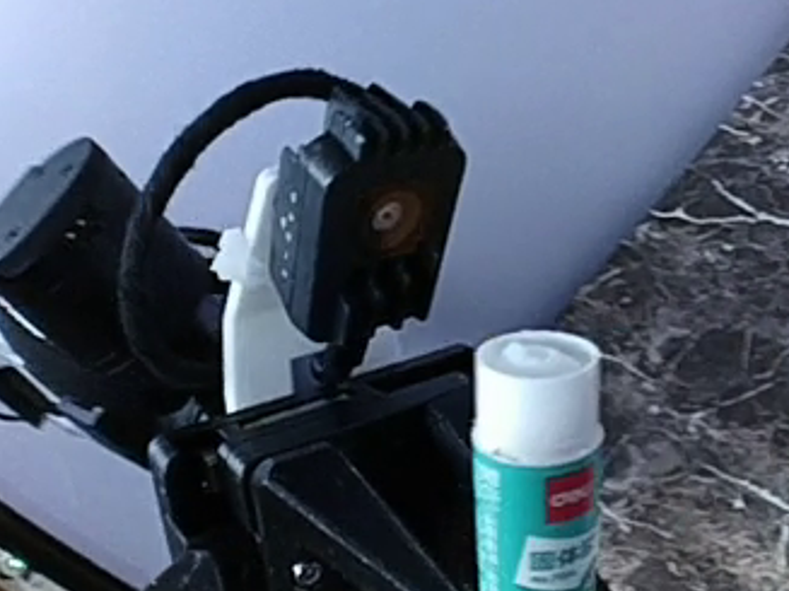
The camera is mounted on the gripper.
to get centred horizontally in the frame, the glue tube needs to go left.
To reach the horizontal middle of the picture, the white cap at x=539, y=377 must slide left.
